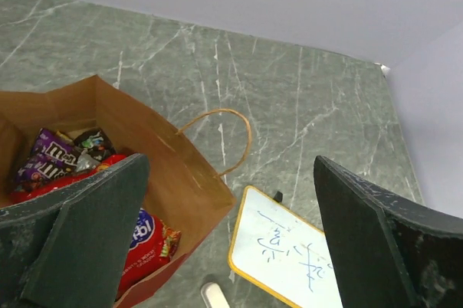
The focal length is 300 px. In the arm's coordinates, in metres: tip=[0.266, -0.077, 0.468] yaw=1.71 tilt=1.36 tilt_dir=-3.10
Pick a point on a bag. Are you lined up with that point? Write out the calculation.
Bag: at (187, 194)
Spot straight below the gripper: (150, 236)
Offset right in the image ≈ 0.041 m
Offset up in the image ≈ 0.057 m
Image right, in the arm's axes = (cos(yaw), sin(yaw)) = (cos(1.71), sin(1.71)) = (-0.139, 0.990)
Image up, in the arm's axes = (-sin(yaw), cos(yaw)) = (-0.990, -0.139)
Move = offset right · image right + offset up · image up = 0.041 · (-0.139, 0.990) + 0.057 · (-0.990, -0.139) = (-0.062, 0.033) m
Goal = tip + move = (0.266, -0.077) + (-0.062, 0.033) = (0.204, -0.044) m
Length of the move = √((-0.062)² + 0.033²) = 0.070 m
Lined up (within 0.02 m)? 0.070 ≥ 0.02, so no
